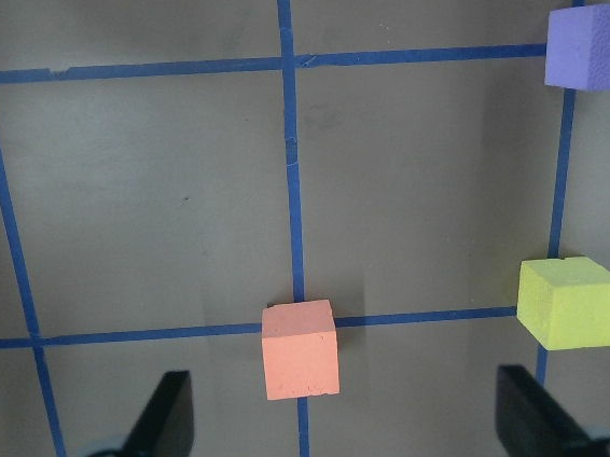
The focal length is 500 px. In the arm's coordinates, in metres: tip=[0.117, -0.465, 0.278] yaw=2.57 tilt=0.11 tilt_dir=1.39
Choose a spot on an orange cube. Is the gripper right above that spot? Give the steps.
Orange cube: at (300, 349)
Going straight down, the gripper lands at: (304, 196)
Offset right in the picture ~ -0.008 m
Offset up in the picture ~ -0.116 m
Picture right, in the arm's axes = (cos(yaw), sin(yaw)) = (cos(2.57), sin(2.57)) = (-0.841, 0.541)
Picture up, in the arm's axes = (-sin(yaw), cos(yaw)) = (-0.541, -0.841)
Move = offset right * picture right + offset up * picture up = -0.008 * (-0.841, 0.541) + (-0.116) * (-0.541, -0.841) = (0.069, 0.093) m
Target = tip + move = (0.117, -0.465) + (0.069, 0.093) = (0.186, -0.372) m
Length of the move = sqrt(0.069**2 + 0.093**2) = 0.116 m
Lined up (within 0.02 m)? 0.116 >= 0.02, so no
